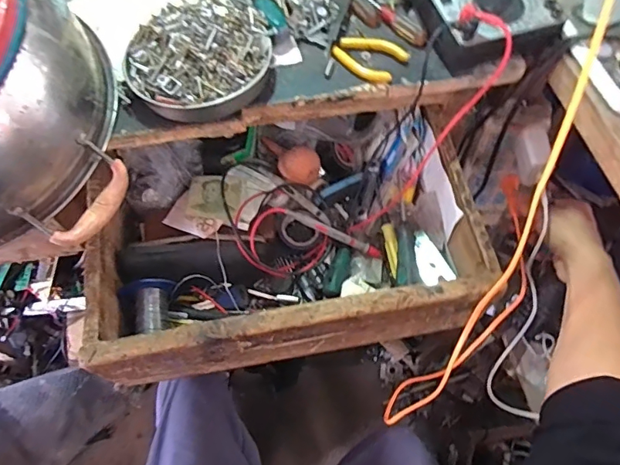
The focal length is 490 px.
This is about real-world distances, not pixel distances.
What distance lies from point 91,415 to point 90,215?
81.5 cm

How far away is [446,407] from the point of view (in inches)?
39.21

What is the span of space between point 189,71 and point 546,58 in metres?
0.34

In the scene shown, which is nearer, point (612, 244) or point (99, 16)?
point (99, 16)

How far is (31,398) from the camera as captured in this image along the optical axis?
0.97 m

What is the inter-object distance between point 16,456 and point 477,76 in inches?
41.72

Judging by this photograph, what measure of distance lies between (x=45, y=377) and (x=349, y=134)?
2.738ft

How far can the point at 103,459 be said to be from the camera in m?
1.03

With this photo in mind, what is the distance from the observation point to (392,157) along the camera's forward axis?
2.005 feet

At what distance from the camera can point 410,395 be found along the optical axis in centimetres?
106.7

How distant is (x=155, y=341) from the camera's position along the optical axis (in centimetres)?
42.8

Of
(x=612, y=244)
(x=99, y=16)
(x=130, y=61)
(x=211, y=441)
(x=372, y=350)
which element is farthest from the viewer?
(x=372, y=350)

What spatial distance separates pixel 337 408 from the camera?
1.09 m

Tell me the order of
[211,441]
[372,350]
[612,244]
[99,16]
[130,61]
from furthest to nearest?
1. [372,350]
2. [612,244]
3. [211,441]
4. [99,16]
5. [130,61]

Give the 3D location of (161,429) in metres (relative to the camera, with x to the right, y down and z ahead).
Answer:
(-0.193, 0.255, 0.618)

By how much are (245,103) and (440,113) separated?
0.22 m

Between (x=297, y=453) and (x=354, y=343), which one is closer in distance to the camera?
(x=354, y=343)

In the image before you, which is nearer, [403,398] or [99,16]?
[99,16]

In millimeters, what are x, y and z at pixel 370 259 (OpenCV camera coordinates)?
(71, 31, 567)

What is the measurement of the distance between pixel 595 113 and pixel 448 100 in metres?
0.15

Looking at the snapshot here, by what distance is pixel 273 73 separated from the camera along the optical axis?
470 millimetres

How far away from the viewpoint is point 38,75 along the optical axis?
365 mm

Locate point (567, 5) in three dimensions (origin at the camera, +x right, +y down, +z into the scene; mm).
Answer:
(257, -227, 501)
